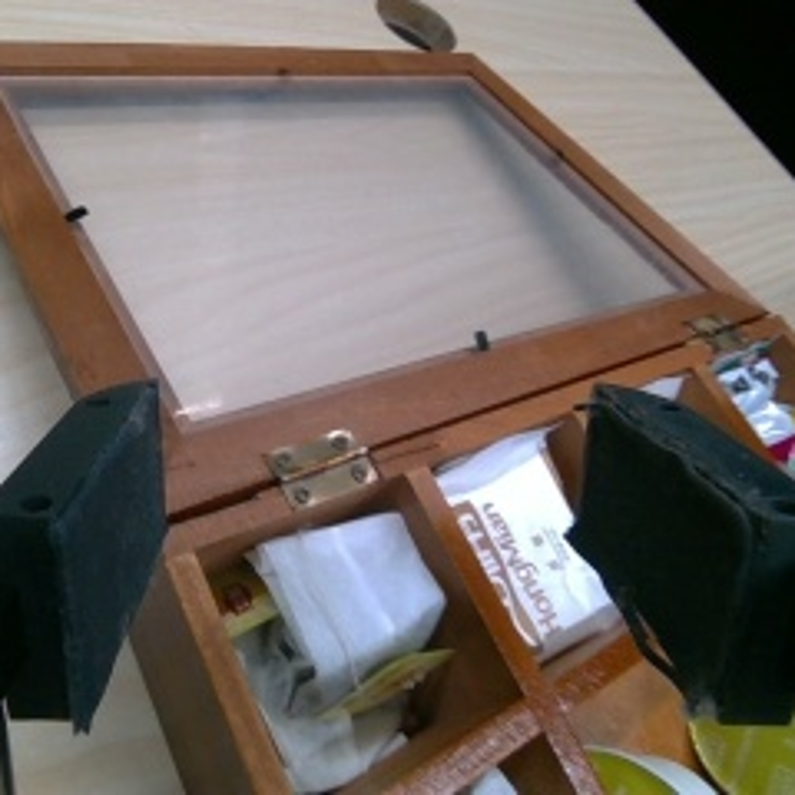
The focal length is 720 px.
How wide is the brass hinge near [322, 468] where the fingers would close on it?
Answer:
1.3 centimeters
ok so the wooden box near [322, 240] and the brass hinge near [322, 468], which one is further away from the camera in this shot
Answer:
the wooden box
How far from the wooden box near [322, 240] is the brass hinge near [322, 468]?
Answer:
13.6 centimeters
